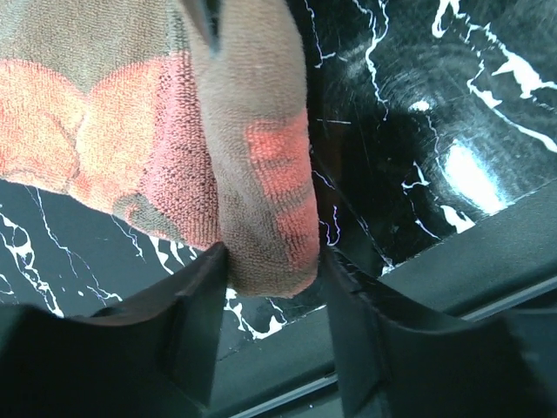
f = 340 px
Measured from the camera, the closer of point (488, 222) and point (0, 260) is point (488, 222).
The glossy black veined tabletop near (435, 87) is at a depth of 13.0 centimeters.
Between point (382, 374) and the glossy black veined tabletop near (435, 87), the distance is 11.1 centimeters.
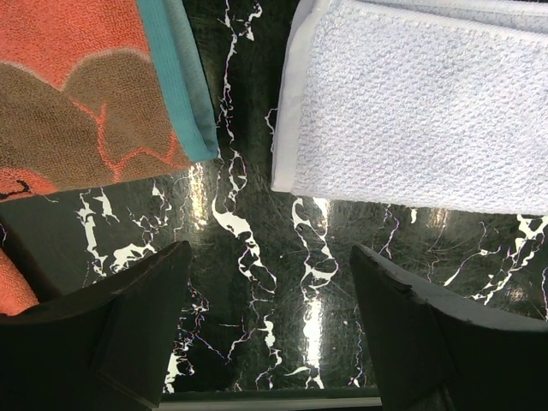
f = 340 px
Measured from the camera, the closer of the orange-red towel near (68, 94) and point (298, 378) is the orange-red towel near (68, 94).
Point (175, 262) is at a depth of 12.5 centimeters.
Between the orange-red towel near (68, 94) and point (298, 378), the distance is 28.4 centimeters.
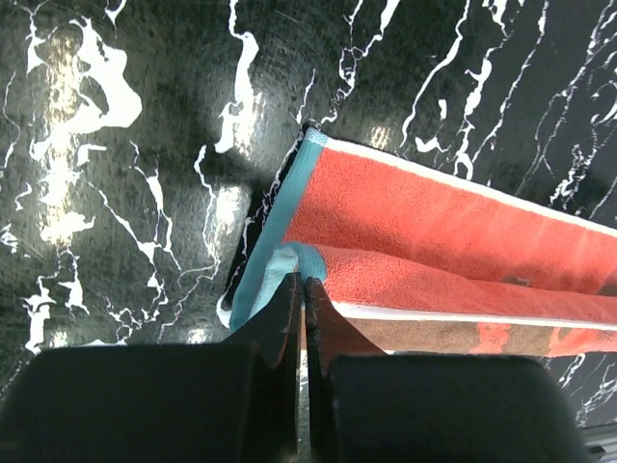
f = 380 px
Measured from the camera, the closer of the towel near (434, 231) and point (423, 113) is point (423, 113).
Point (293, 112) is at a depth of 17.8 centimeters.
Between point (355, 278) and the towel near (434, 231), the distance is 10.0 centimeters.
